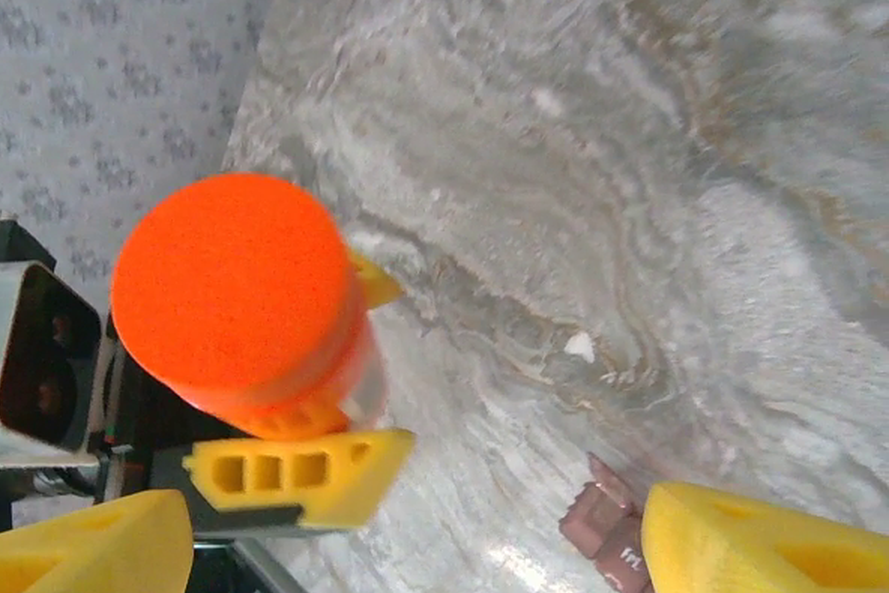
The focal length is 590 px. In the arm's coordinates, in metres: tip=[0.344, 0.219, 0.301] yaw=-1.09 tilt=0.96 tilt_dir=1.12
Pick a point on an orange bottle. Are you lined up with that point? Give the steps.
Orange bottle: at (239, 310)
Spot straight below the gripper: (773, 465)
Error right in the image: about -0.040 m
Error up in the image: about 0.039 m
Image right, in the arm's axes = (cos(yaw), sin(yaw)) = (cos(-1.09), sin(-1.09)) = (0.462, -0.887)
Image up, in the arm's axes = (-sin(yaw), cos(yaw)) = (0.887, 0.462)
Move = error right * image right + error up * image up = -0.040 * (0.462, -0.887) + 0.039 * (0.887, 0.462) = (0.016, 0.053) m
Target = tip + move = (0.344, 0.219) + (0.016, 0.053) = (0.360, 0.272) m
Length of the move = sqrt(0.016^2 + 0.053^2) = 0.055 m
Lined up (within 0.02 m)? 0.055 >= 0.02, so no
